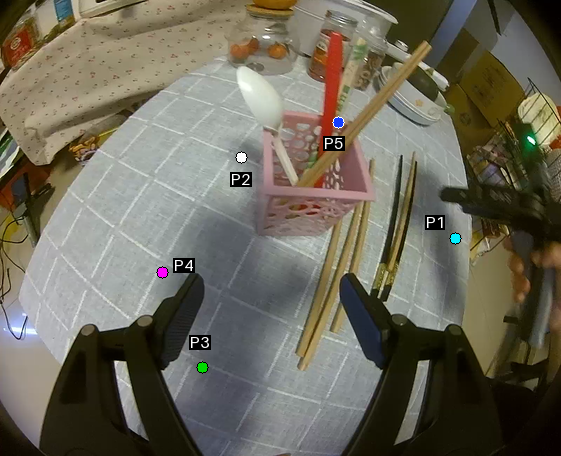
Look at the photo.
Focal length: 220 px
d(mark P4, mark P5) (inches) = 8.2
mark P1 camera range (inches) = 10.3
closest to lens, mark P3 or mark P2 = mark P3
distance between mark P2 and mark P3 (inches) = 9.1
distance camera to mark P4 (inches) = 7.4
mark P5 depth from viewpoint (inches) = 6.1
